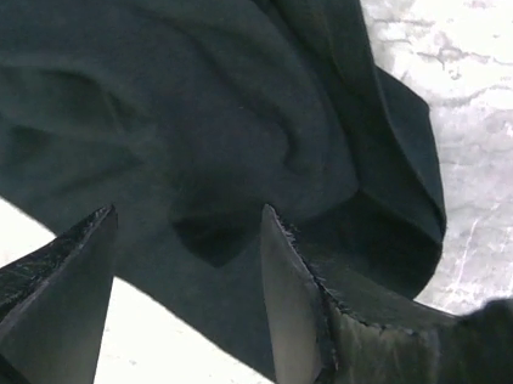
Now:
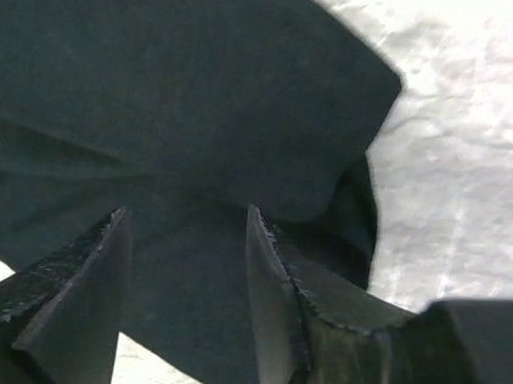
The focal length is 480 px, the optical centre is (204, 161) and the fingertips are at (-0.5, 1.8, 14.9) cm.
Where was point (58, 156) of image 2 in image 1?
[103, 119]
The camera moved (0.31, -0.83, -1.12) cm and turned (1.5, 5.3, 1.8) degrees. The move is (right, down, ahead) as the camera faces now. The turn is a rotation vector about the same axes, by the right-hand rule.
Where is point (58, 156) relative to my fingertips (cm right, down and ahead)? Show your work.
Match in image 1: (103, 119)
Lens distortion: small
Without the rotation = (103, 119) rotated by (-1.5, -5.3, -1.8) degrees = (55, 135)
Disparity in y = 135 - 156 = -21 px
Pixels from centre = 135 - 161 = -26 px
Depth = (focal length * move down - pixels from centre * move ahead) / disparity = (480 * (-0.83) - (-26) * (-1.12)) / (-21) = (-398.4 - 29.12) / (-21) = -427.52 / (-21) = 20.4 cm
Right of the camera = (x - centre x) * depth / focal length = (58 - 204) * 20.4 / 480 = -6.2 cm
Down from the camera = (y - centre y) * depth / focal length = (156 - 161) * 20.4 / 480 = -0.2 cm
From the fingertips = (right, down, depth) - fingertips = (-6.2, -0.2, 20.4) - (-0.5, 1.8, 14.9) = (-5.7, -2.0, 5.5) cm
Between the fingers? no
